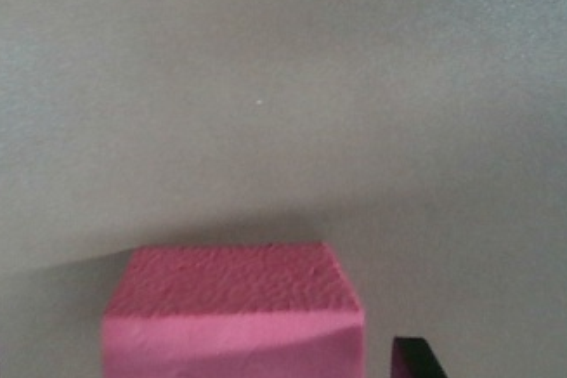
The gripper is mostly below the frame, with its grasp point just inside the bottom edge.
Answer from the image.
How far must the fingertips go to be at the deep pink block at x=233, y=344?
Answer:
2.2cm
